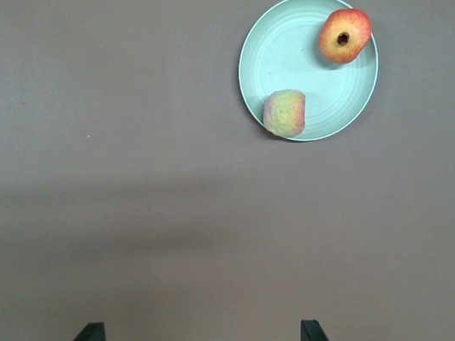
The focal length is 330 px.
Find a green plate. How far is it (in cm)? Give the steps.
Position in the image: (280, 57)
Opposite edges: (239, 70), (377, 70)
Span in pixels = 377 - 239 = 138 px
True span ≈ 22.8 cm
Distance from the camera = focal length × true span / span in pixels = 330 × 22.8 / 138 = 54.5 cm
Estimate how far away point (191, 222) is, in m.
0.631
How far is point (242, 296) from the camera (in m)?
0.665
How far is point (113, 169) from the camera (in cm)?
61.1
